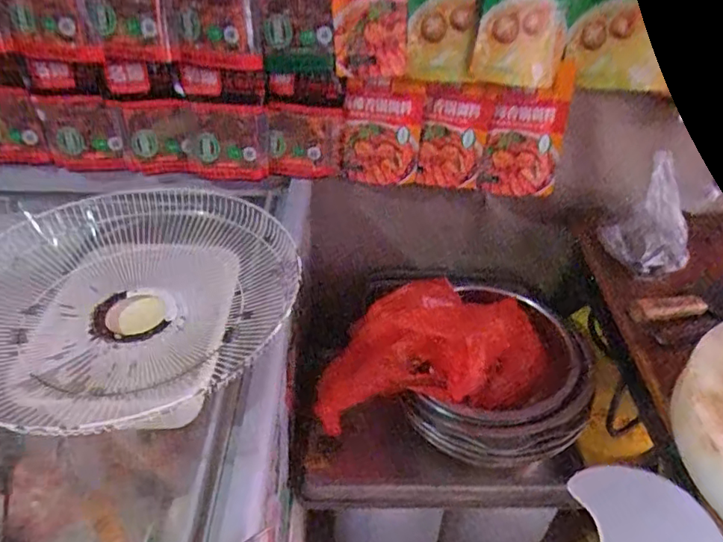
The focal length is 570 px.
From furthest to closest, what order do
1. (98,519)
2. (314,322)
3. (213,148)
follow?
1. (314,322)
2. (213,148)
3. (98,519)

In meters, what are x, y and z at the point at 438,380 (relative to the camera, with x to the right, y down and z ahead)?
(0.137, 0.195, 1.008)

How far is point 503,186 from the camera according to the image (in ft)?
3.619

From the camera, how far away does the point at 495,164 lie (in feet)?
3.567

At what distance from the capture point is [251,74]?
1047 millimetres

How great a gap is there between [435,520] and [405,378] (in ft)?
1.021

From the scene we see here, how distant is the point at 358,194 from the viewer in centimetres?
119.0

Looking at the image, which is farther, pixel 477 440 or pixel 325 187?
pixel 325 187

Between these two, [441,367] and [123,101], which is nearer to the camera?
[441,367]

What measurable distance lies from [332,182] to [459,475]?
0.627 metres

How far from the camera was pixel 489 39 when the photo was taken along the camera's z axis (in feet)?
2.994

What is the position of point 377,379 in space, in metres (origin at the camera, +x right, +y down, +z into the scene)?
(0.030, 0.199, 1.040)

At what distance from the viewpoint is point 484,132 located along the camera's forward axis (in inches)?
41.77

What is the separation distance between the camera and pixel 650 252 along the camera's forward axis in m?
0.985

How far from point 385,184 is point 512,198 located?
259 mm

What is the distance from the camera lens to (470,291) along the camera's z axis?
3.855ft

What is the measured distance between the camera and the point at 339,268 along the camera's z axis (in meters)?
1.315

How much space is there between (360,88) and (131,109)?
502mm

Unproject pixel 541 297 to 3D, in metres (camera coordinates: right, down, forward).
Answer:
(0.420, 0.062, 1.307)

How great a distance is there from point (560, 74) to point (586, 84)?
0.163ft

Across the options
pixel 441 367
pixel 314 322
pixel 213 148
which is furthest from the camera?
pixel 314 322

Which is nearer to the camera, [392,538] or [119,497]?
[119,497]

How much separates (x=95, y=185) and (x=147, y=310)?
43.1cm
